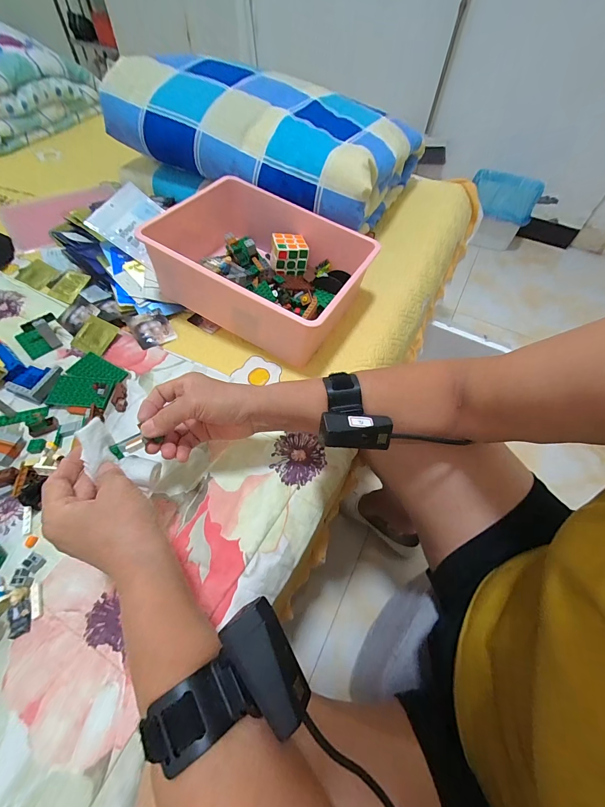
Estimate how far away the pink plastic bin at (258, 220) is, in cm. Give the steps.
Opposite edges: (144, 224), (334, 326)
Actual span ≈ 35.8 cm
Apparent span = √((334 − 144)² + (326 − 224)²) = 216 px
Focal length ≈ 330 px
Depth = focal length × actual span ÷ apparent span = 330 × 35.8 ÷ 216 = 54.7 cm
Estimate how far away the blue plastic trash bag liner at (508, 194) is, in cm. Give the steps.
Opposite edges: (473, 177), (542, 195)
Actual span ≈ 32.0 cm
Apparent span = √((542 − 473)² + (195 − 177)²) = 71 px
Depth = focal length × actual span ÷ apparent span = 330 × 32.0 ÷ 71 = 148.7 cm
